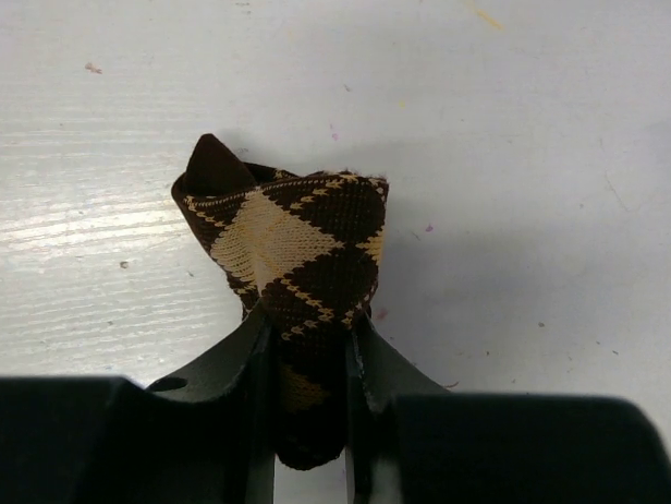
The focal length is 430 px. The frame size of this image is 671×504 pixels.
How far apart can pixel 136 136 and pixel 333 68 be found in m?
0.084

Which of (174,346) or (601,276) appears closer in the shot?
(174,346)

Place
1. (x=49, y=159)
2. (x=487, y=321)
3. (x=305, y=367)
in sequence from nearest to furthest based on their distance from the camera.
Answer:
(x=305, y=367) < (x=49, y=159) < (x=487, y=321)

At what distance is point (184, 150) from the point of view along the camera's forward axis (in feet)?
0.549

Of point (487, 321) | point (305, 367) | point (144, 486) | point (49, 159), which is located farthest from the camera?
point (487, 321)

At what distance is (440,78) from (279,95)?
0.069 m

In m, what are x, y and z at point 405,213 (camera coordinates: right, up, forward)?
(0.030, 0.016, 0.180)

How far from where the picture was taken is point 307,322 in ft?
0.358

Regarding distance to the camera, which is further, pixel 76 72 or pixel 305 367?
pixel 76 72

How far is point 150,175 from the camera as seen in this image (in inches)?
6.52

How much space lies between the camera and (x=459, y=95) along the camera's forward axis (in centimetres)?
18.4

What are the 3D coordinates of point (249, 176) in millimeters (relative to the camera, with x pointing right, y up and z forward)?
(-30, 26, 148)

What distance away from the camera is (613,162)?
19.5cm

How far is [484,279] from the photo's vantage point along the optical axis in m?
0.185

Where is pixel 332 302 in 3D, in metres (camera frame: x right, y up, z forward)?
(-0.001, -0.013, 0.110)

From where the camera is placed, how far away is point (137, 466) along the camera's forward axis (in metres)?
0.030

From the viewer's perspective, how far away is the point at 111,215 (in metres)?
0.163

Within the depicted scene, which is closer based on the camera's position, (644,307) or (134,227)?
(134,227)

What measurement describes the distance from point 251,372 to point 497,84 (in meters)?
0.168

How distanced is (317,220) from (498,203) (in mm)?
106

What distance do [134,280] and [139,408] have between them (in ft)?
0.477

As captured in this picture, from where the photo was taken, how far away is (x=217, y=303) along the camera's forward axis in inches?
6.64

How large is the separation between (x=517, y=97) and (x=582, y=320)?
104mm
